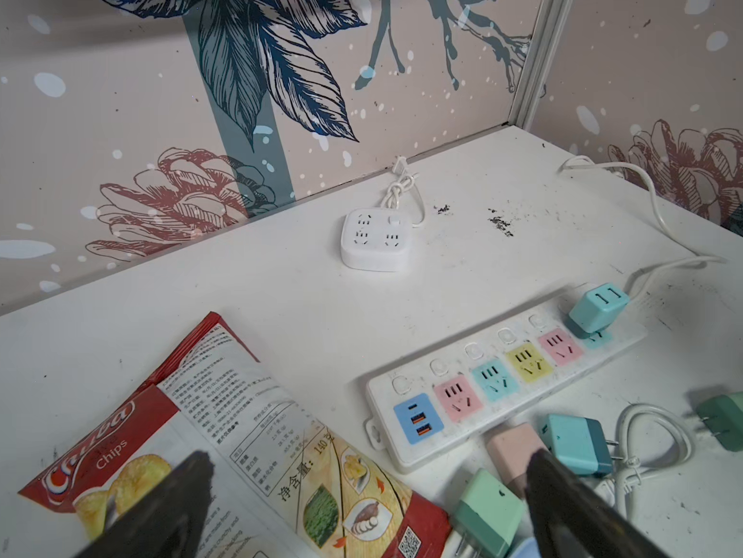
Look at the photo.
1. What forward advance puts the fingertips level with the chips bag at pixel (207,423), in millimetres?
113 millimetres.
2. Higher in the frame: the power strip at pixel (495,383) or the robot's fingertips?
The power strip at pixel (495,383).
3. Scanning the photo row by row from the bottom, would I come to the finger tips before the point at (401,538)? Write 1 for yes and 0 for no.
0.
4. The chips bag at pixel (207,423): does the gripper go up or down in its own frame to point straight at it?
Down.
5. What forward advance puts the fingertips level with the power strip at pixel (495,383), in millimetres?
169 millimetres.
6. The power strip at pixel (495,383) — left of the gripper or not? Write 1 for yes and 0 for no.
0
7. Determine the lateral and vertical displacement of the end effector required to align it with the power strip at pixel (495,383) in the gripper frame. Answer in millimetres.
Right: 125 millimetres, down: 131 millimetres.
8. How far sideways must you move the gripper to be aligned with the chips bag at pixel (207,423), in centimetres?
Left: 11.8 centimetres.
